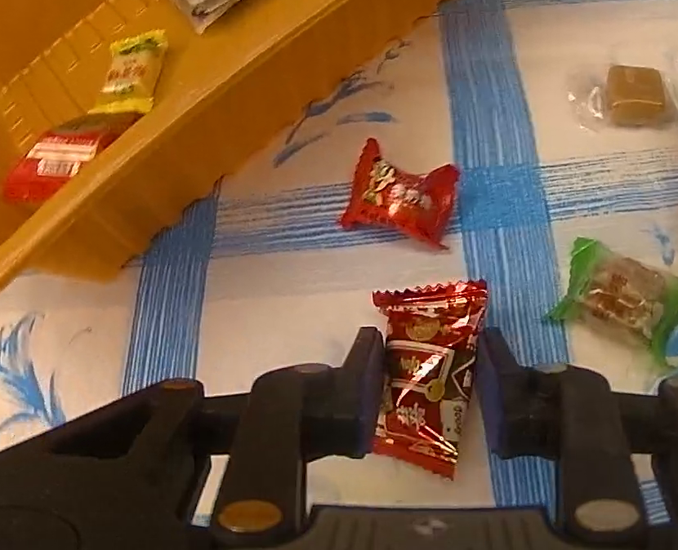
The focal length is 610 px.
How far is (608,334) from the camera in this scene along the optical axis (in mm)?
166

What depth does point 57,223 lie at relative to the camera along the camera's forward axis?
14.9 cm

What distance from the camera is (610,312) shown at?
156mm

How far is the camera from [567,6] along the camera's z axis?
0.229 m

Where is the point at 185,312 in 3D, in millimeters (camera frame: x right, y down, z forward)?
(-52, 13, 203)

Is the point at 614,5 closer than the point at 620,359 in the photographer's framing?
No

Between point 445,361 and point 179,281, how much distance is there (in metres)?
0.104

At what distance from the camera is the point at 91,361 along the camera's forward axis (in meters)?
0.203

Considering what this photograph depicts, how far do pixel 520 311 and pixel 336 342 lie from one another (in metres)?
0.056

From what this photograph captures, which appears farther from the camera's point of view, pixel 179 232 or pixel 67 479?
pixel 179 232

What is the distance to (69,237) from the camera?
175mm

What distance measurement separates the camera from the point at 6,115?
0.276 m

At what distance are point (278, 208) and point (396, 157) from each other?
0.046 m

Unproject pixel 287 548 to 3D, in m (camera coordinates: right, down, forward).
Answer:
(-0.006, 0.029, 0.061)

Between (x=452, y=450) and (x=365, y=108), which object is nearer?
(x=452, y=450)

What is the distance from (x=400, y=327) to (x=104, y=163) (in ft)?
0.296

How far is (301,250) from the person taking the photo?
0.671 ft
